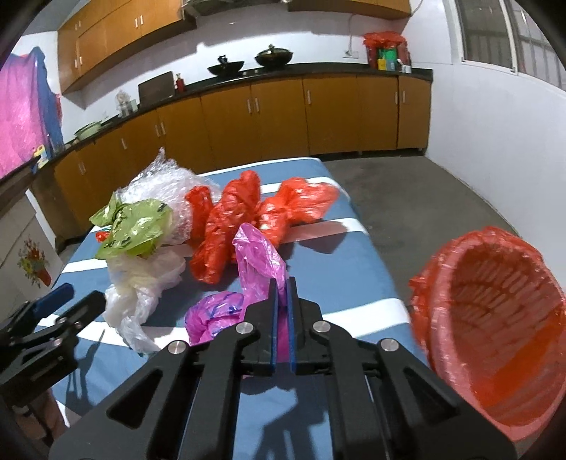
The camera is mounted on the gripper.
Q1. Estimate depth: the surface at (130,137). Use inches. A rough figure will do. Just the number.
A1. 54

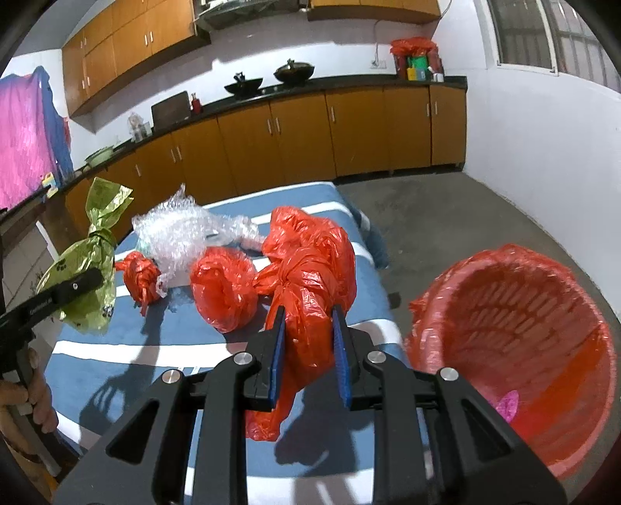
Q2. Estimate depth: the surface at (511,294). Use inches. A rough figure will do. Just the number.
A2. 10

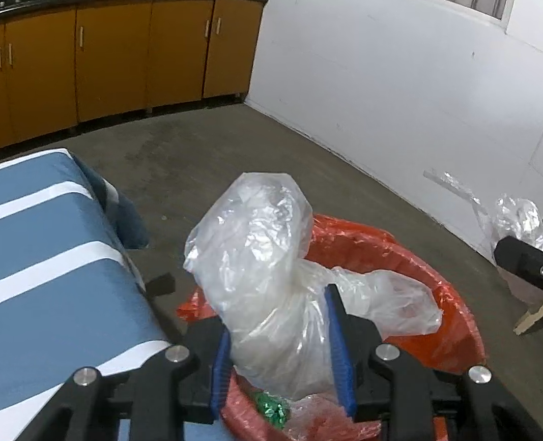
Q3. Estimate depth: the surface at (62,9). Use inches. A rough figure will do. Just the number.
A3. 38

